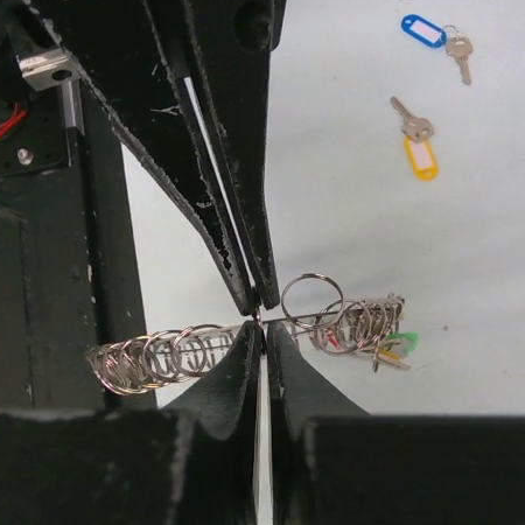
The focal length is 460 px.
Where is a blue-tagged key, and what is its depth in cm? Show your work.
Pixel: (426, 30)
Opposite edges: (401, 20), (444, 41)
Span in the image = sqrt((444 - 401)**2 + (41 - 20)**2) = 48 px
True span ~ 4.8 cm
Distance = focal length * true span / span in the image = 460 * 4.8 / 48 = 46.0 cm
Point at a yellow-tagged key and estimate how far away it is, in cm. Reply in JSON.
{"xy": [418, 148], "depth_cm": 41.7}
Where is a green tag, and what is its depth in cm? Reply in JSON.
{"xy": [403, 341], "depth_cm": 37.7}
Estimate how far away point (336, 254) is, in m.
0.397
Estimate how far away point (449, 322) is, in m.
0.379
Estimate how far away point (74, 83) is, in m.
0.458
